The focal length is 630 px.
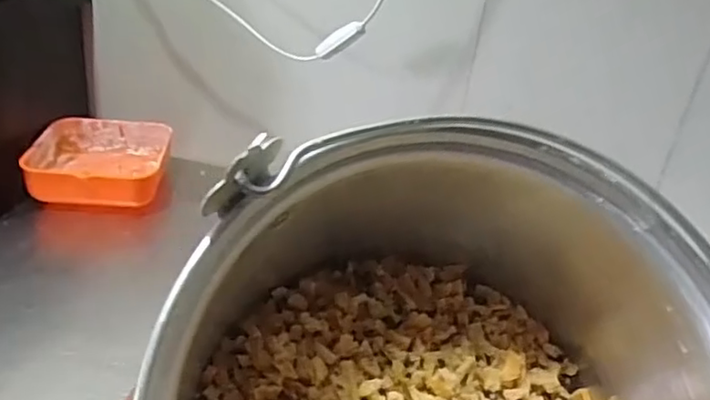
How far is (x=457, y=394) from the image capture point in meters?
0.354

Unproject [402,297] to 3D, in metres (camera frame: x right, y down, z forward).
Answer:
(0.030, 0.061, 0.396)

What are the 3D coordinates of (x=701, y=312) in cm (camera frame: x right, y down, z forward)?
(17.3, 5.6, 31.6)

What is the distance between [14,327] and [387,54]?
1.649ft

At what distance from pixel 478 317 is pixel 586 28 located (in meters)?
0.483

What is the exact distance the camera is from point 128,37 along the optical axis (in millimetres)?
826

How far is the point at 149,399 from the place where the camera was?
23.4 cm

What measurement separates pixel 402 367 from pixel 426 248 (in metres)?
0.094

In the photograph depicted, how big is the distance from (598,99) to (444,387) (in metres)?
0.540

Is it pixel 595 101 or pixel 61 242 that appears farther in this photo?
pixel 595 101

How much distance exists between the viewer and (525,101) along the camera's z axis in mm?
793

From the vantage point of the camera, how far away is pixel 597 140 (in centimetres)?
78.8

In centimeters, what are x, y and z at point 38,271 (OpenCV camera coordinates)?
(-32.4, 7.3, 64.2)

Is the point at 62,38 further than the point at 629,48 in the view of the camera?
Yes

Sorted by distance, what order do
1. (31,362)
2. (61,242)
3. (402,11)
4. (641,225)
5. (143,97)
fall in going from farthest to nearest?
(143,97)
(402,11)
(61,242)
(31,362)
(641,225)

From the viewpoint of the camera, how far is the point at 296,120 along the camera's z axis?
83.3cm

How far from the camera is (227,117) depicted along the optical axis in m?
0.857

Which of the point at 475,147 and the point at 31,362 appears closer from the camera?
the point at 475,147

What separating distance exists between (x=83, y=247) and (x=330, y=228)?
0.397m

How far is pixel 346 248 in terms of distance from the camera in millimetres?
410

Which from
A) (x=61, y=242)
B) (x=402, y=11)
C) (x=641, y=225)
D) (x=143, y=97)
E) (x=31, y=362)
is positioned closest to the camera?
(x=641, y=225)

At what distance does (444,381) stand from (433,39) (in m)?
0.502

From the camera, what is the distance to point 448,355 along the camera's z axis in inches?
14.52
